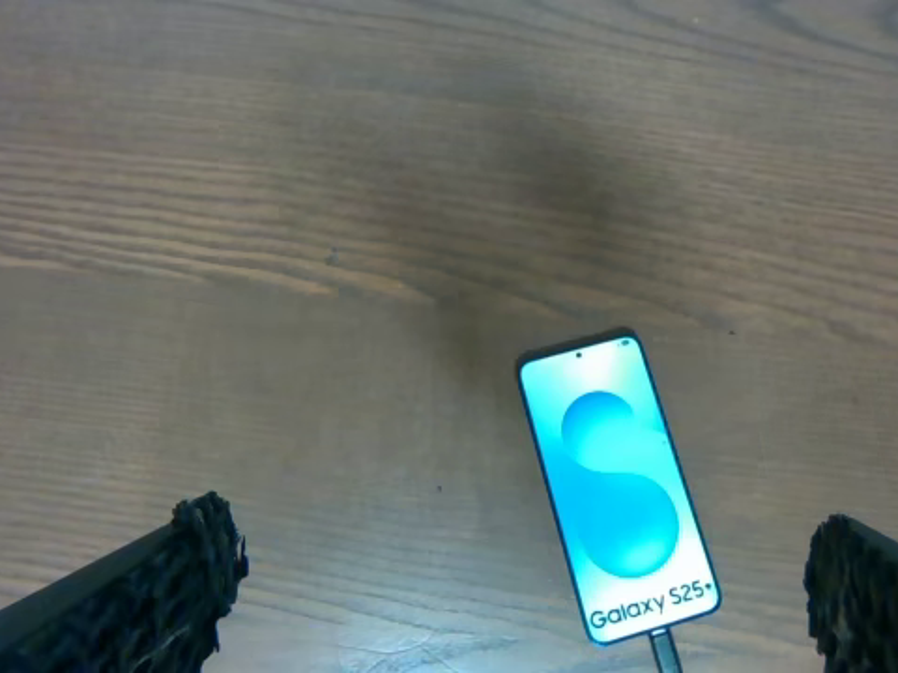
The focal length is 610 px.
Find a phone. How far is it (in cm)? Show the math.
Position in the image: (644, 580)
Edges: (570, 343), (658, 627)
Apparent span = √((658 - 570)² + (627 - 343)²) = 297 px
True span ≈ 15.9 cm
Distance from the camera = focal length · true span / apparent span = 610 · 15.9 / 297 = 32.7 cm
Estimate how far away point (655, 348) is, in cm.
36.4
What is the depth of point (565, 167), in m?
0.39
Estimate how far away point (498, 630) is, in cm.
32.1
